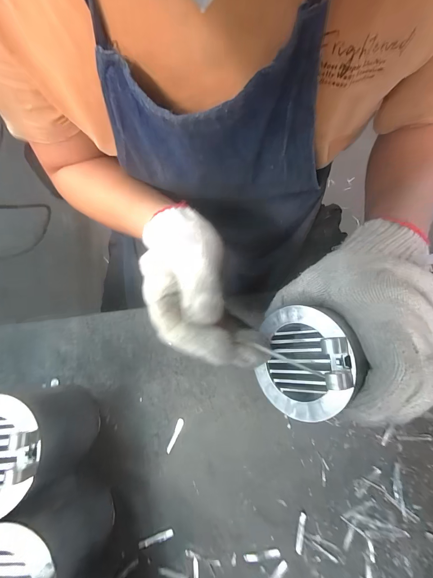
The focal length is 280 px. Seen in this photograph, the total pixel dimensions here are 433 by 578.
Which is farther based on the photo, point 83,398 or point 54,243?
point 54,243

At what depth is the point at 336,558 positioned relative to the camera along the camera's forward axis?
281 millimetres

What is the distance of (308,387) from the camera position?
0.214 metres

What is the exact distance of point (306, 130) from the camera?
9.17 inches

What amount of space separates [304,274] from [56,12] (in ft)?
0.889

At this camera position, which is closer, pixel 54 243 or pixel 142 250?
pixel 142 250

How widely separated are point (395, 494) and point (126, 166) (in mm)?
457

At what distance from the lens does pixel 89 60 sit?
217mm

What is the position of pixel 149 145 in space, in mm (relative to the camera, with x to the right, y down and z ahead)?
(-64, -136, 262)

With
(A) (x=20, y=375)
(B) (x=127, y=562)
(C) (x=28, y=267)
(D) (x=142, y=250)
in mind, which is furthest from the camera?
(C) (x=28, y=267)

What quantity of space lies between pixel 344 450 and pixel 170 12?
1.365 ft

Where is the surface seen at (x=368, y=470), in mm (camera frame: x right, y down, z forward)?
(162, 193, 299)

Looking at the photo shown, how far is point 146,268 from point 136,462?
8.58 inches

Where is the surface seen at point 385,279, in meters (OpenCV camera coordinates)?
(0.128, -0.008, 0.211)

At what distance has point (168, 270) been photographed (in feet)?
0.742

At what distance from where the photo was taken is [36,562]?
0.652 ft

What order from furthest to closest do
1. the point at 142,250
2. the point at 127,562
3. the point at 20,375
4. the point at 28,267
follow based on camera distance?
the point at 28,267
the point at 142,250
the point at 20,375
the point at 127,562

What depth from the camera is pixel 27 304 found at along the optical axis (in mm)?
1077

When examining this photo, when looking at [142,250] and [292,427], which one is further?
[142,250]

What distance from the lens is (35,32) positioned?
0.674ft

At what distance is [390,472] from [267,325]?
8.78 inches

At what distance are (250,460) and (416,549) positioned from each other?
0.177 m

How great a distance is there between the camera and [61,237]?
3.840 ft
